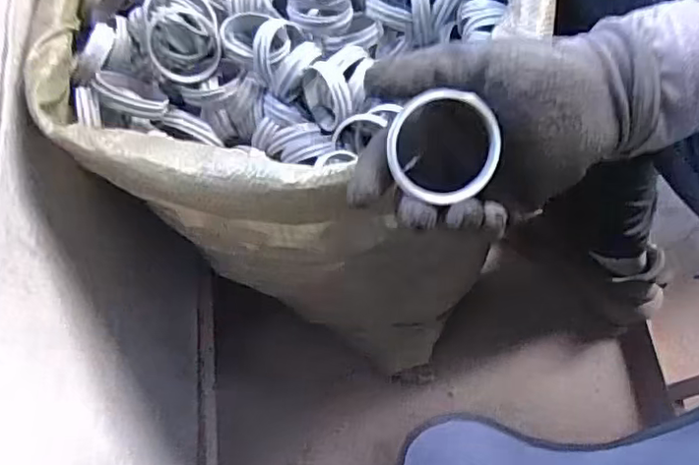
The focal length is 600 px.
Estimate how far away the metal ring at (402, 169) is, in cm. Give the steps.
Edge pixels: (443, 88), (443, 208)
Physical size ≈ 6.4 cm
Size in the image = 208 − 88 = 120 px
Distance = focal length × physical size / size in the image = 600 × 6.4 / 120 = 32.0 cm
